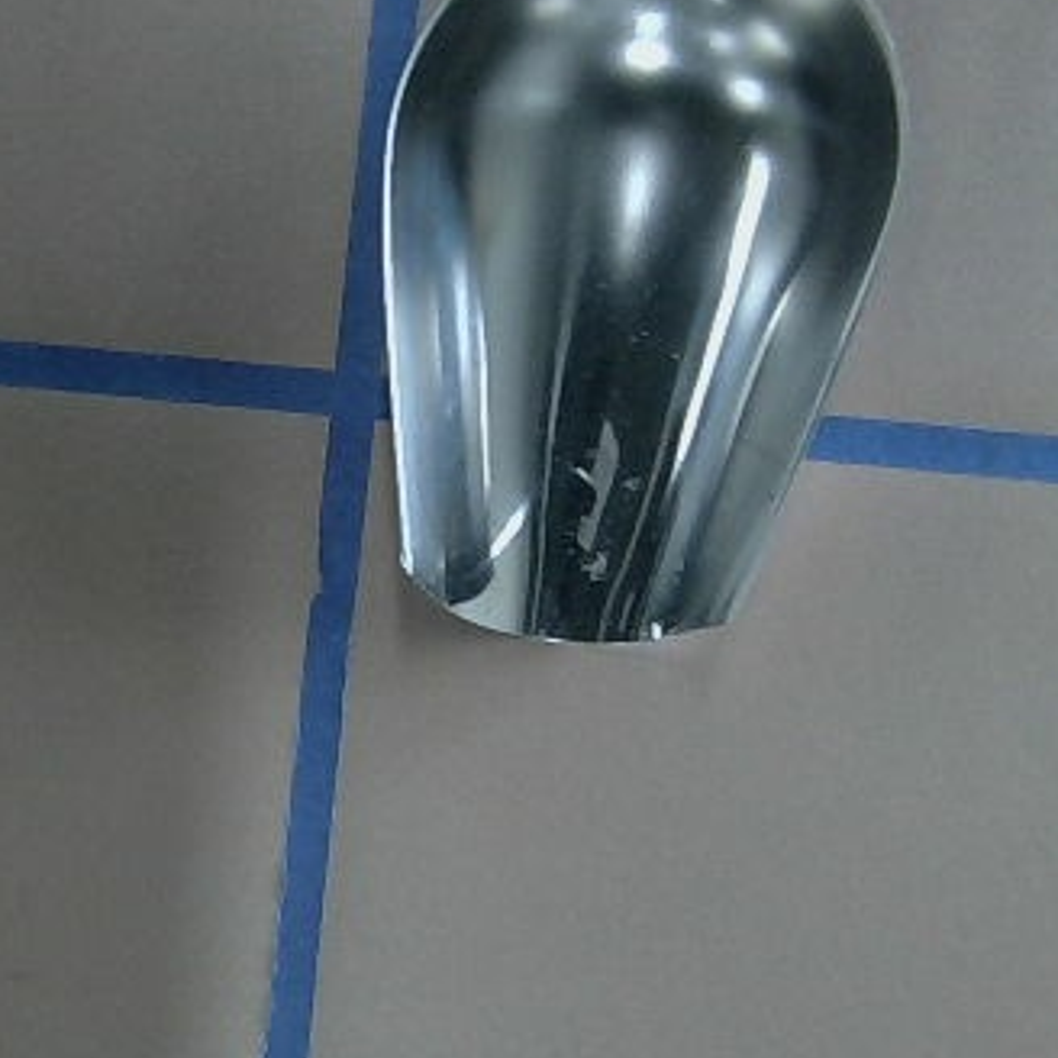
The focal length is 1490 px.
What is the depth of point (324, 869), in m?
0.335
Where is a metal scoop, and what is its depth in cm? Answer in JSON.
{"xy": [640, 146], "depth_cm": 28.7}
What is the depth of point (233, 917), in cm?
33.7
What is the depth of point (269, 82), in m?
0.328
